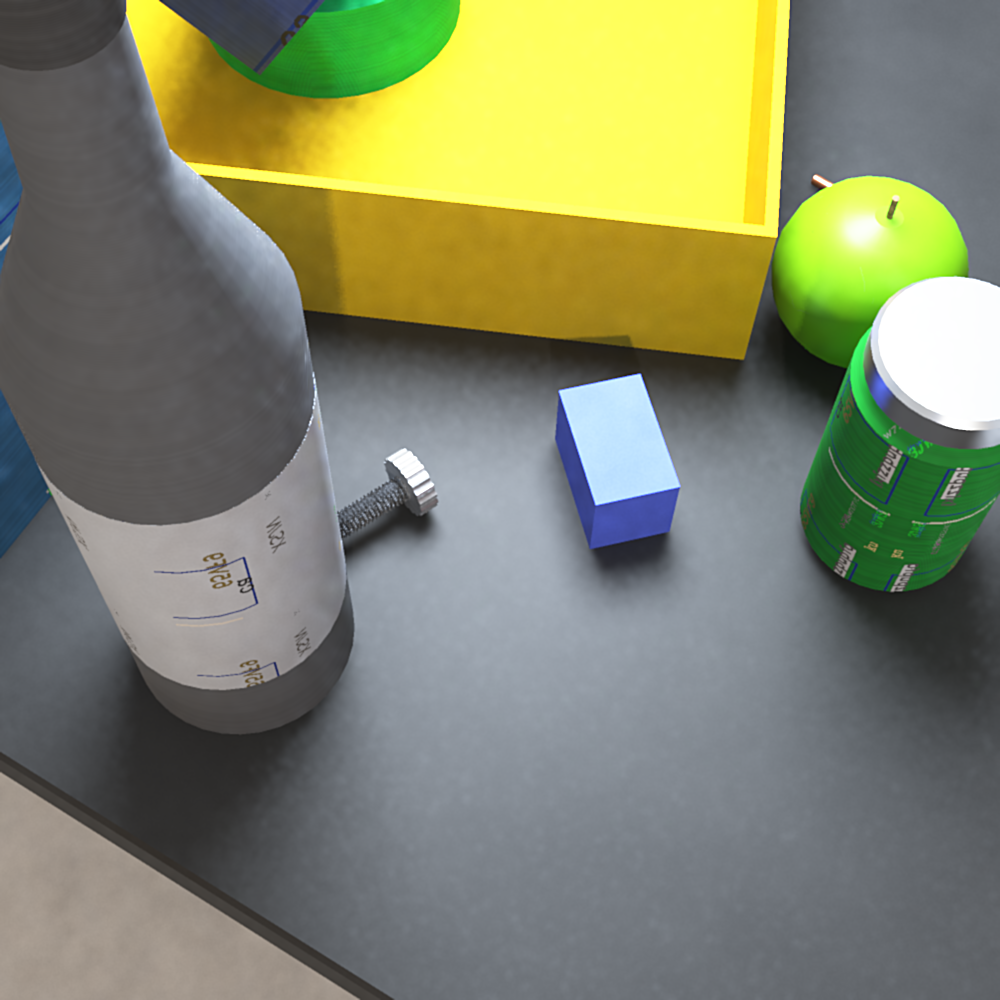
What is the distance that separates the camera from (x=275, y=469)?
0.39m

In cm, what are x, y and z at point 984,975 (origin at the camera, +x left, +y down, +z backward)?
(-15.2, 14.9, -48.4)

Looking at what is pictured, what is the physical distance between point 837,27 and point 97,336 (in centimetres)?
45.4

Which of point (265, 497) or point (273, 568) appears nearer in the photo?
point (265, 497)

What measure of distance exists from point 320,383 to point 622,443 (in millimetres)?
125

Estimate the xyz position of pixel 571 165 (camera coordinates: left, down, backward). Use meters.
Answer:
(-0.030, -0.139, -0.638)

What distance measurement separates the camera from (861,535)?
0.52 meters

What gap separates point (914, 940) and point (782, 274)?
0.24 meters

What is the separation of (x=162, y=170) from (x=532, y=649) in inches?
10.20

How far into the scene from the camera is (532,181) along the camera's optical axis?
634 mm

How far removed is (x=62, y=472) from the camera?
1.237ft

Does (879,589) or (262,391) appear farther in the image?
(879,589)

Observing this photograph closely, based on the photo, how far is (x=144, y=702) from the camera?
1.721 feet

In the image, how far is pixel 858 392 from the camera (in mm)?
478

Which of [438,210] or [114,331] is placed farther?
[438,210]

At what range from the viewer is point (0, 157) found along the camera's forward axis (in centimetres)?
44.7

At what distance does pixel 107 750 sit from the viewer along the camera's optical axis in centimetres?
51.6
